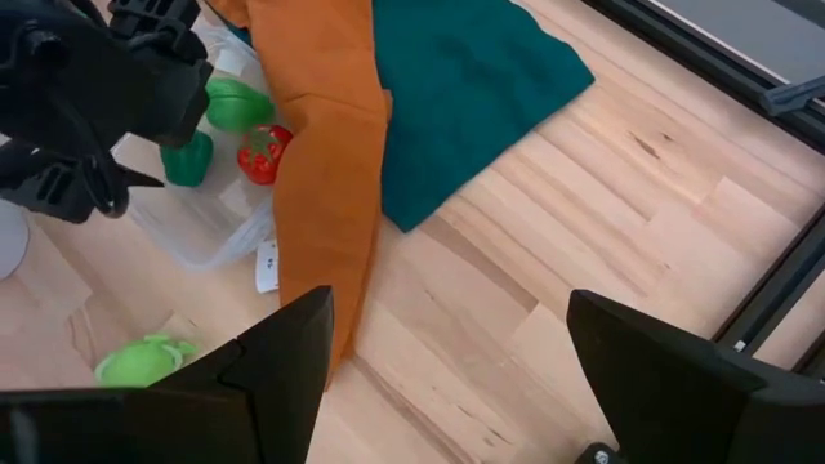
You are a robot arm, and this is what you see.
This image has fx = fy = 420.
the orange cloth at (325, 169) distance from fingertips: 23.0 centimetres
